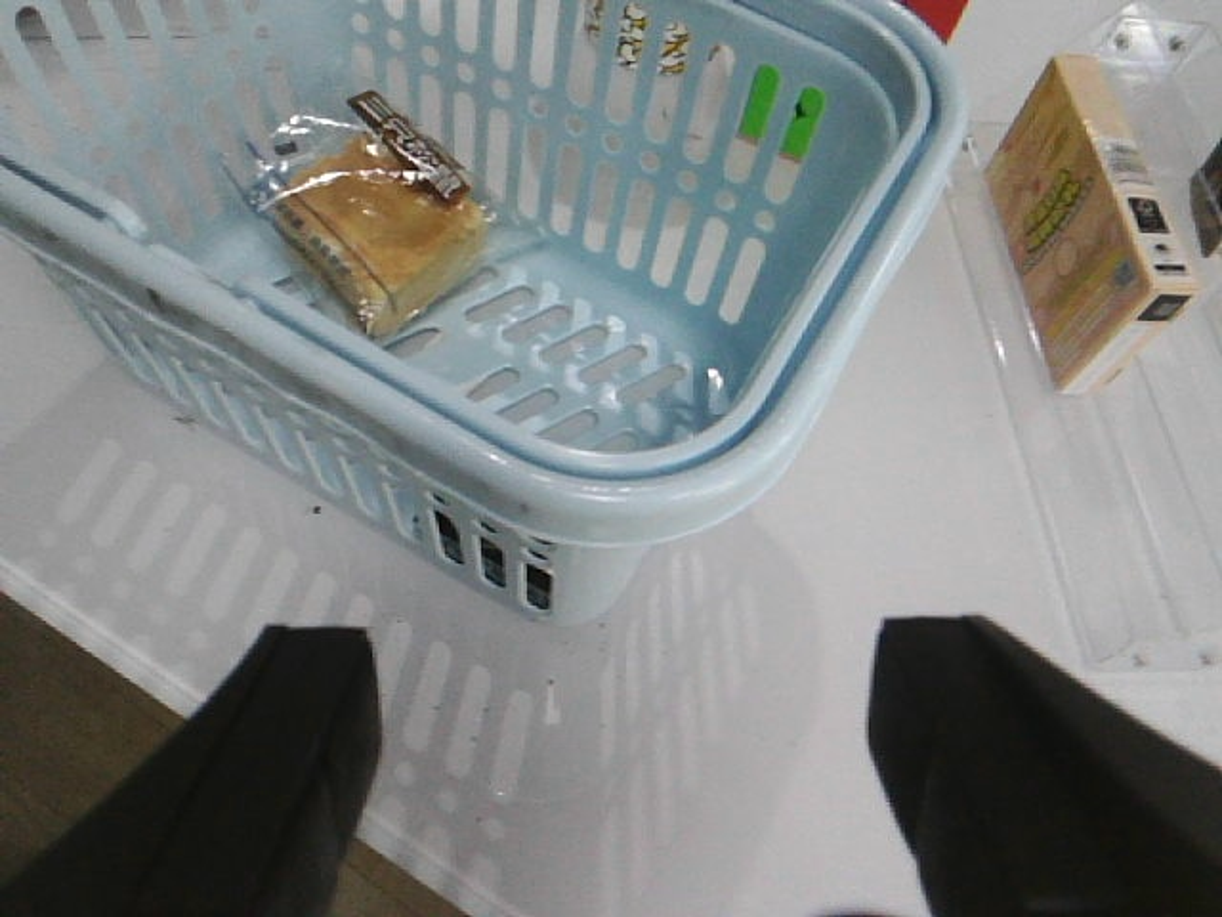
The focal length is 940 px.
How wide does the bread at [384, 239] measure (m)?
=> Approximately 0.079 m.
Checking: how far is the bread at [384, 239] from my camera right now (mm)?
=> That's 418 mm.
